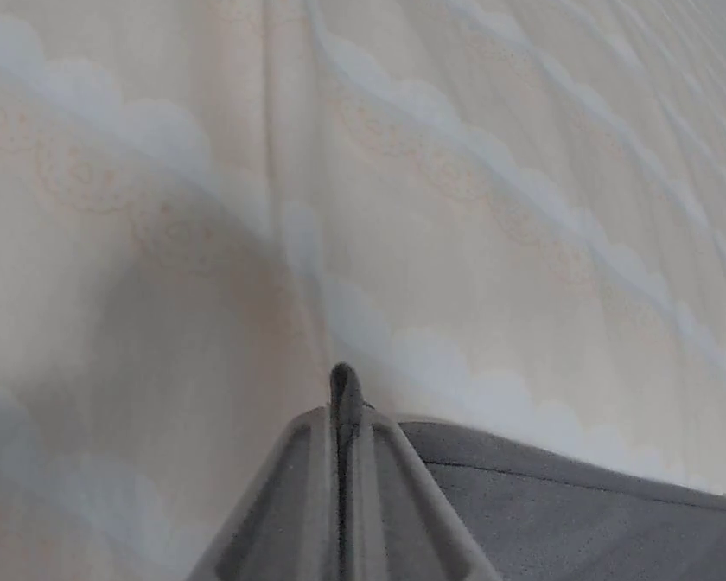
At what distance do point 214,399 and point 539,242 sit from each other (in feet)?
0.396

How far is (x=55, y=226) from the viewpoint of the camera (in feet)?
0.294

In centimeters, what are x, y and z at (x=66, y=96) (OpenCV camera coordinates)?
(-7.7, -4.7, 9.4)

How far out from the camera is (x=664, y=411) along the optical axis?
17.9 cm

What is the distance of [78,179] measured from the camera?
3.67 inches

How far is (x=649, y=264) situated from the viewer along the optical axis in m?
0.193

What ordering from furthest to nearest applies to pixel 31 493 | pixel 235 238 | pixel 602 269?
pixel 602 269
pixel 235 238
pixel 31 493

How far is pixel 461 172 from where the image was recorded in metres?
0.147

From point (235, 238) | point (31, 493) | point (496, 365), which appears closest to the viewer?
point (31, 493)

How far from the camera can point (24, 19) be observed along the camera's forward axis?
89mm

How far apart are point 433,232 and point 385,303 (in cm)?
2.9

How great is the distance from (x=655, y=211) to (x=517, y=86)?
0.337ft

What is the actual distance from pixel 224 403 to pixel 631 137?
23.2 centimetres

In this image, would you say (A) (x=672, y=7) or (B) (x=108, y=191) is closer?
(B) (x=108, y=191)

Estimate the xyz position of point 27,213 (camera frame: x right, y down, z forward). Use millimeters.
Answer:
(-77, -14, 87)

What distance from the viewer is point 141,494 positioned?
0.089m

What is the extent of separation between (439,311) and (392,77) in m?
0.080

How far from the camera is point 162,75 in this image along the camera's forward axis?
10.6 cm

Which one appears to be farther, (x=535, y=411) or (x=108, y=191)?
(x=535, y=411)

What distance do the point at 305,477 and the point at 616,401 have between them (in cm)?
14.0

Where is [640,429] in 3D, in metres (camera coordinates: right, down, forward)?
(0.111, 0.060, 0.169)

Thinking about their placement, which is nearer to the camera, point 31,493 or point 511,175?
point 31,493

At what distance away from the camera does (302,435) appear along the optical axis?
0.279 ft
